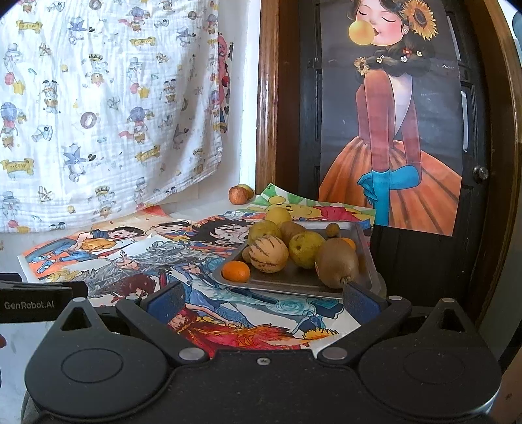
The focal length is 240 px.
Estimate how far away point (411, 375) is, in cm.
4.1
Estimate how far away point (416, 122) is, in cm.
72.6
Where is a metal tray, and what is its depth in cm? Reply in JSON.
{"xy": [292, 280], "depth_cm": 29.9}
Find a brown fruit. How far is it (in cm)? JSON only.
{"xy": [336, 259], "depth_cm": 25.6}
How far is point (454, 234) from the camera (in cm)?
74.9
